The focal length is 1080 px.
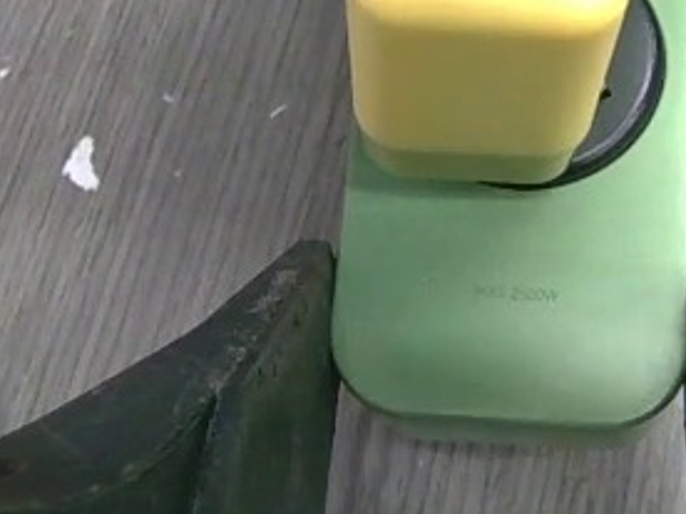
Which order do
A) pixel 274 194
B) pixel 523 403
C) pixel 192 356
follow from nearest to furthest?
1. pixel 192 356
2. pixel 523 403
3. pixel 274 194

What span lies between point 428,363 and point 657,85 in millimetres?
46

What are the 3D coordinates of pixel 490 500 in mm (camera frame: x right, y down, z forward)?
(24, 39, 175)

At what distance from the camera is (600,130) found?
0.431 feet

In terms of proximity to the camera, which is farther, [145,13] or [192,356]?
[145,13]

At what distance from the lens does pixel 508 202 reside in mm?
134

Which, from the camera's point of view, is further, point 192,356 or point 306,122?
point 306,122

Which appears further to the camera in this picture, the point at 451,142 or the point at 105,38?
the point at 105,38

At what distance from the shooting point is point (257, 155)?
0.659 ft

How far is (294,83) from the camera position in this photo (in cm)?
20.4

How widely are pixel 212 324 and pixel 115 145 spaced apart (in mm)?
98

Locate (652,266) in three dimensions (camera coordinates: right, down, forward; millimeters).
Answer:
(38, 1, 129)

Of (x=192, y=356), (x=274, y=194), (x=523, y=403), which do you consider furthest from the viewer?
(x=274, y=194)

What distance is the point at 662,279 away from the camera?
0.13 meters

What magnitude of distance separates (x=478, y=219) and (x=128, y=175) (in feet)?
0.30

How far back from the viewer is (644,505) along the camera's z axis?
6.67 inches

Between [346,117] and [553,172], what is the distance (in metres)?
0.08

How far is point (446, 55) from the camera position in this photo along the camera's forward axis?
3.91 inches

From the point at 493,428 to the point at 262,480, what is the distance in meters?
0.04

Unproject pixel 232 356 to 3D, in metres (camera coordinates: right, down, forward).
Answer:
(-0.010, 0.009, 0.106)

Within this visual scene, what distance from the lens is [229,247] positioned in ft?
0.65

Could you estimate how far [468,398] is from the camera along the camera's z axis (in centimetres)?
13.0

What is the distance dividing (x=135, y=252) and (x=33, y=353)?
2.4cm
